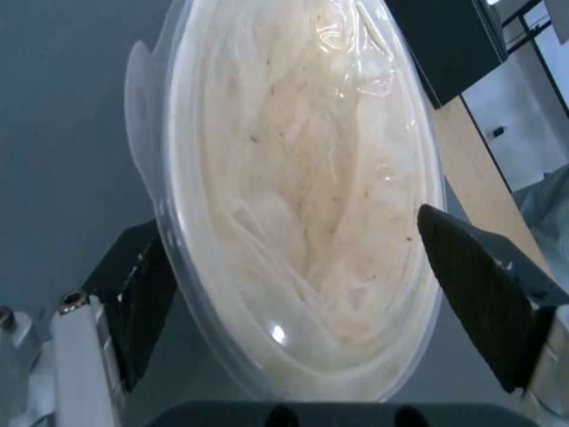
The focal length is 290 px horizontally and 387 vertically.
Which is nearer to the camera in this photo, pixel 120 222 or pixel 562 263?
pixel 120 222

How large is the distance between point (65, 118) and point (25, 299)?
0.059 metres

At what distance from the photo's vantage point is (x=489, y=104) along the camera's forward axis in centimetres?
232.1

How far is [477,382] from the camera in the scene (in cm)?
27.8

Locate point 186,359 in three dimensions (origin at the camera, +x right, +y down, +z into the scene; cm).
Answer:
(-4.4, 4.9, 13.0)

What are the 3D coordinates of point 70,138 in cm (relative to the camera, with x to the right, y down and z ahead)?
(-9.3, -2.5, 12.4)

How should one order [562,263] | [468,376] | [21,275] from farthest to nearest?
[562,263], [468,376], [21,275]

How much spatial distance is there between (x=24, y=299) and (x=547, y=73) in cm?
283.0

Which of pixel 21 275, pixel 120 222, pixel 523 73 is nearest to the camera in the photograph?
pixel 21 275

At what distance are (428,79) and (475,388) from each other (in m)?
0.292

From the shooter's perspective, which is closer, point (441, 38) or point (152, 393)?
point (152, 393)

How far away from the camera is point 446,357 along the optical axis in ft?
0.845

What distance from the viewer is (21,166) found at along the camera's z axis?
112mm

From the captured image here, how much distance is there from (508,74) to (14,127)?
286.2cm

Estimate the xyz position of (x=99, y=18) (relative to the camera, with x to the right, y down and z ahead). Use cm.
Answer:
(-9.3, -7.5, 14.4)

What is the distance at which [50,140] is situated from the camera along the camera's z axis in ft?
0.392

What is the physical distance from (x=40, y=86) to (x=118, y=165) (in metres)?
0.038

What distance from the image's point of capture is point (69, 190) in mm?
119

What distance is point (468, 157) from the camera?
45.0 centimetres

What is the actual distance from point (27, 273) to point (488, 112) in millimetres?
2944

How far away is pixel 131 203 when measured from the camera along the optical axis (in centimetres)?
13.3

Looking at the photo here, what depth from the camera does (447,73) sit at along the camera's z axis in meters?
0.380

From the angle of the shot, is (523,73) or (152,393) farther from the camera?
(523,73)
